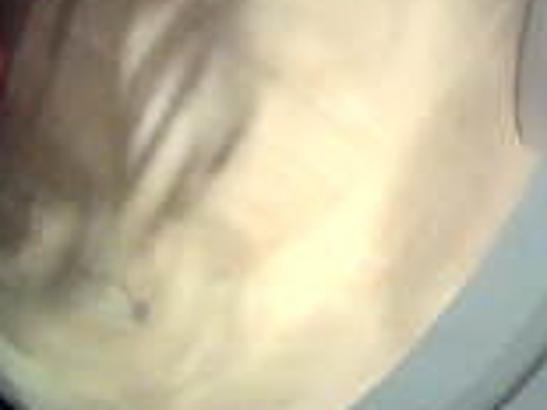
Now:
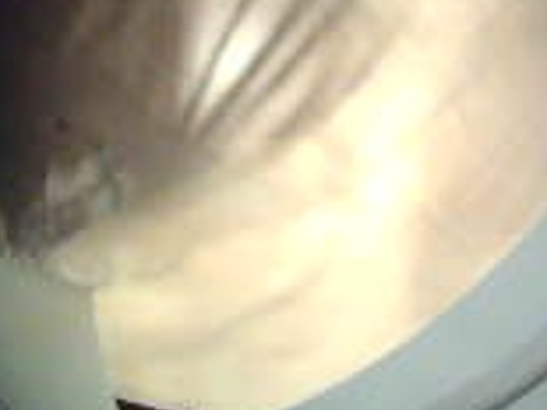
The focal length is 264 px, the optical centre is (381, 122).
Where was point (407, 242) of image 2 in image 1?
[370, 292]
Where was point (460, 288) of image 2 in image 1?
[426, 318]
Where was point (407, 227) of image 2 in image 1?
[368, 281]
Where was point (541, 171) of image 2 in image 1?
[483, 208]
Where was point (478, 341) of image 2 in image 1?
[456, 359]
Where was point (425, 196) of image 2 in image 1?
[380, 253]
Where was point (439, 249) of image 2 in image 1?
[399, 291]
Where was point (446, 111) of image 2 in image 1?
[390, 185]
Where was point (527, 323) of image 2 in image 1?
[500, 334]
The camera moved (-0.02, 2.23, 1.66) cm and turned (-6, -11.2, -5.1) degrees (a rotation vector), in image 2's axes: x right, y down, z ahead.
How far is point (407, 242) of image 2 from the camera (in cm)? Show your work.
In image 1: (370, 292)
Lens distortion: too large to triangulate
Estimated depth ≈ 13.3 cm
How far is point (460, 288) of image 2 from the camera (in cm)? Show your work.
In image 1: (426, 318)
Lens distortion: too large to triangulate
Estimated depth ≈ 20.1 cm
